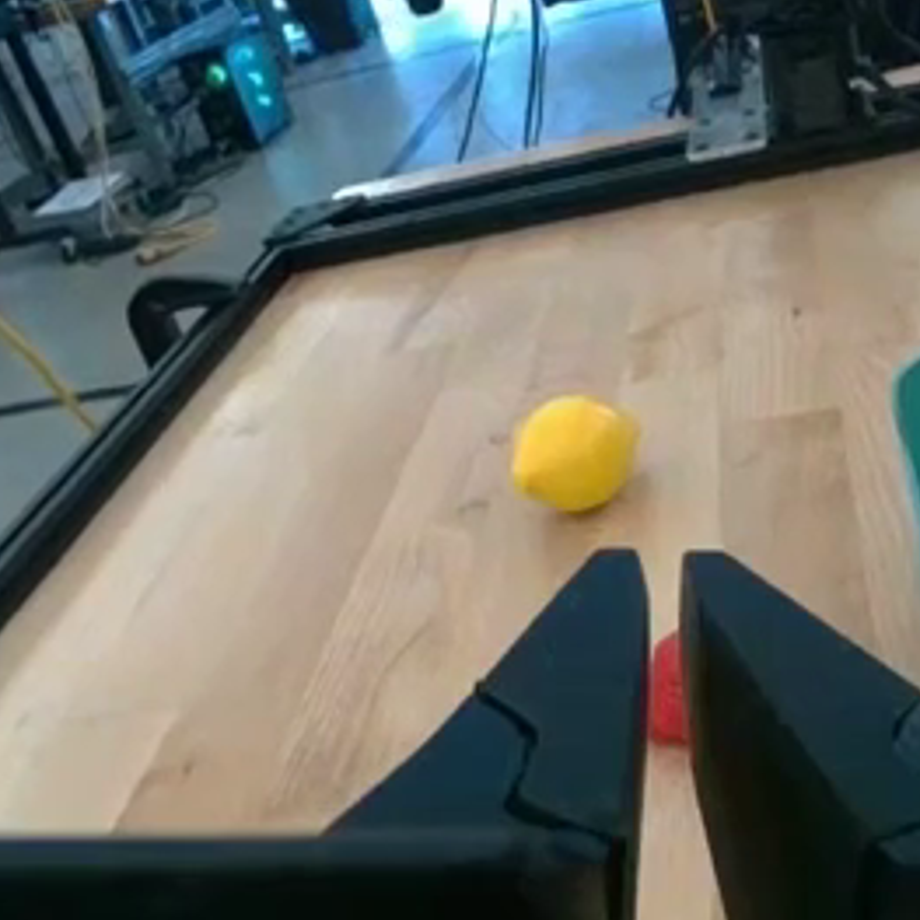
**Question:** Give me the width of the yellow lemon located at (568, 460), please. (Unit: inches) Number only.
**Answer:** 1.7

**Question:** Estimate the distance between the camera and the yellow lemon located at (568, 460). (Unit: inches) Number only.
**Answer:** 16.1

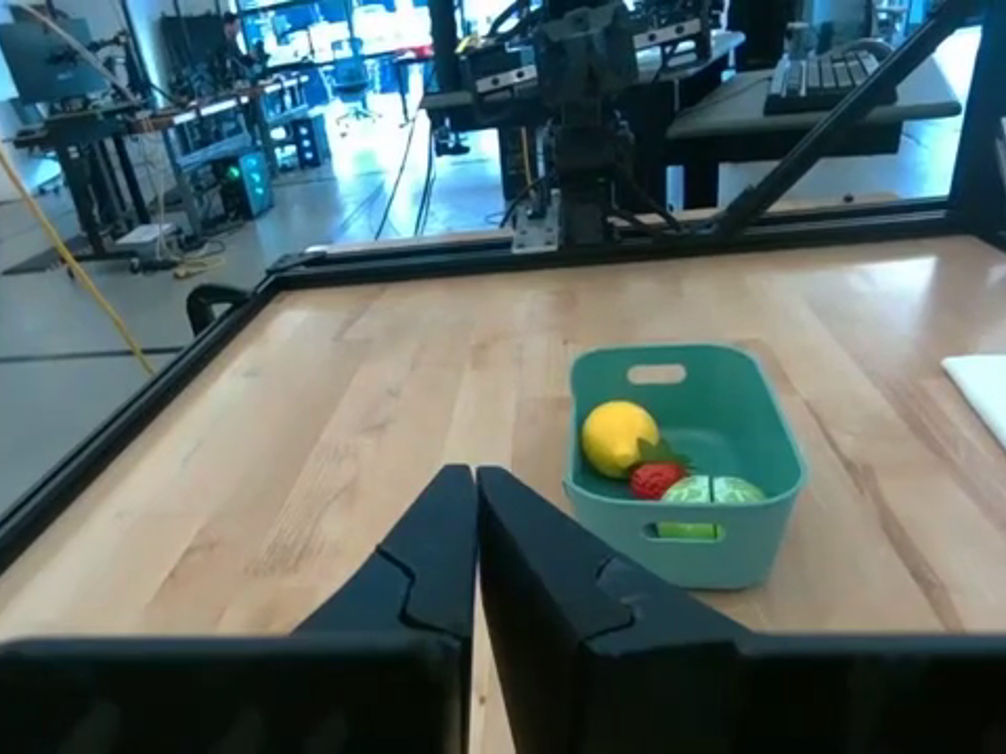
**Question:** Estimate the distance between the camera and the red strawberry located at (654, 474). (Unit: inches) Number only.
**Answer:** 13.6

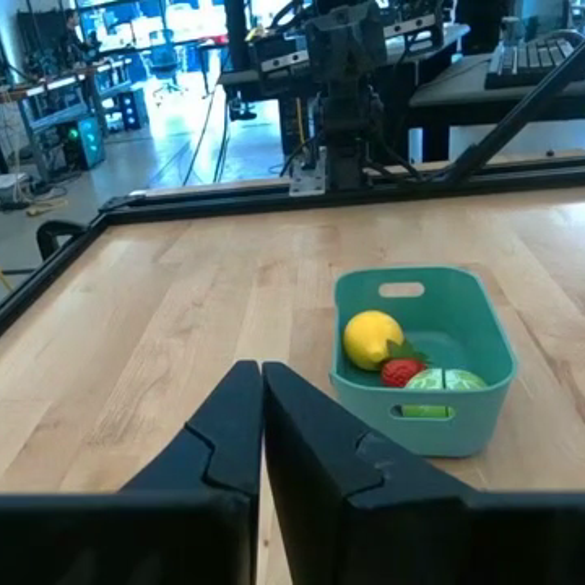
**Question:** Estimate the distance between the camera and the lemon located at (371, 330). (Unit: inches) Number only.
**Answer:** 14.6

